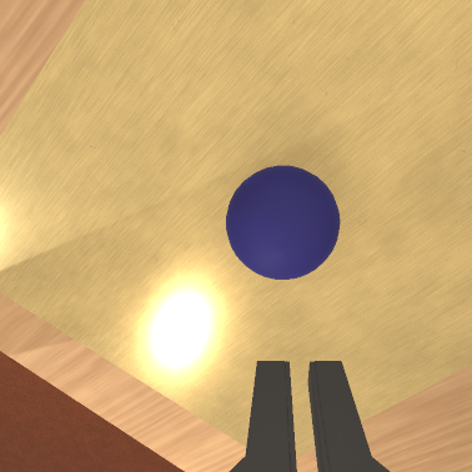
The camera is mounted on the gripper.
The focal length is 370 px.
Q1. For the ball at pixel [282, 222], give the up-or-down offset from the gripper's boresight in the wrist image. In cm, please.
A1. up: 0.6 centimeters

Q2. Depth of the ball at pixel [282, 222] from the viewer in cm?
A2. about 18.5 centimeters

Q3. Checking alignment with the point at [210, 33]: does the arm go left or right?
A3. left

